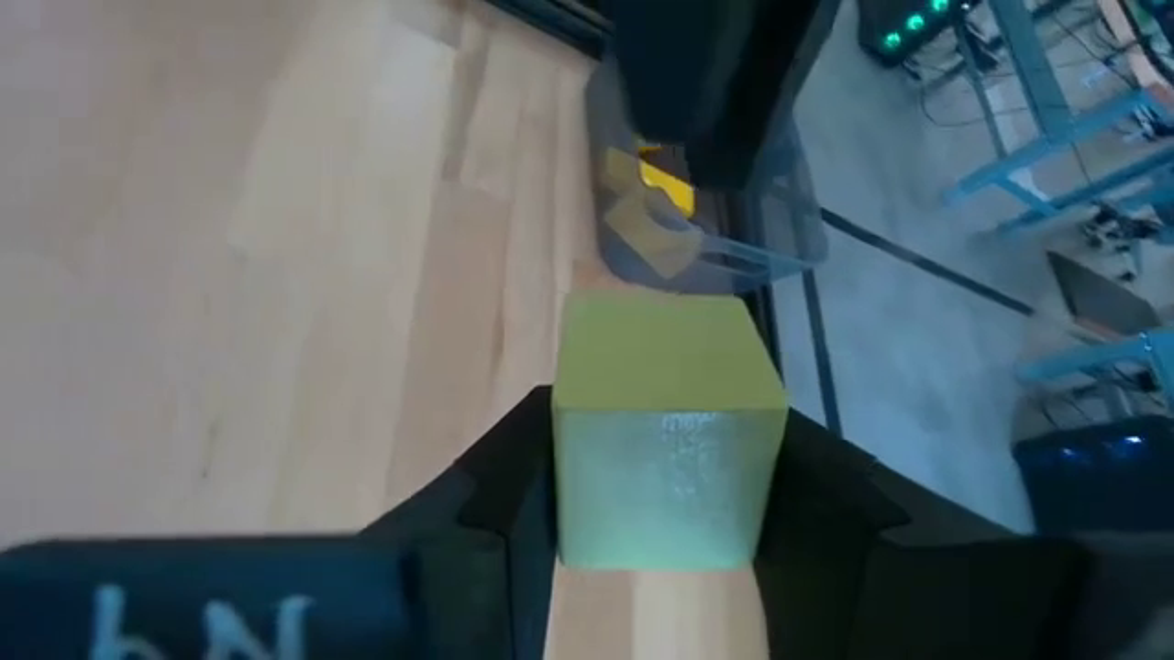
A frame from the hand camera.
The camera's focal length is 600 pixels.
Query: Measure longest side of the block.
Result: Best guess, 4.4 centimeters.
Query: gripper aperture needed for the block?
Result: I'd put it at 3.0 centimeters.
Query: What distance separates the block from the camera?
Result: 7.9 centimeters, roughly.
